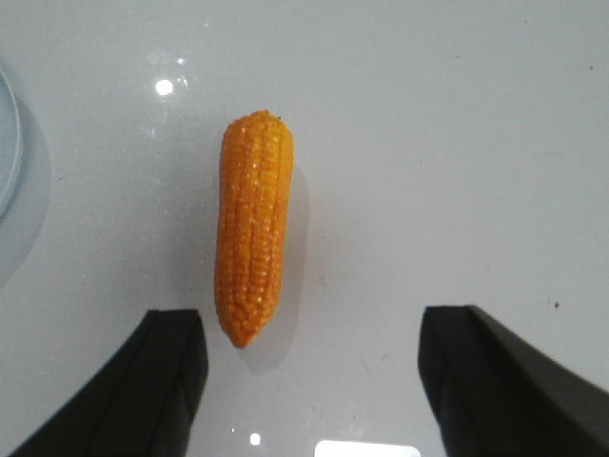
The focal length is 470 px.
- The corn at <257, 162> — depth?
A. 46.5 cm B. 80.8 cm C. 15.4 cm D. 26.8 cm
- D.
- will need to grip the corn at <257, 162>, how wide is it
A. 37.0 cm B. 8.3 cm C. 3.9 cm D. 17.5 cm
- C.
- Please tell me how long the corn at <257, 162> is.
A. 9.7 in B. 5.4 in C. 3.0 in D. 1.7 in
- B.
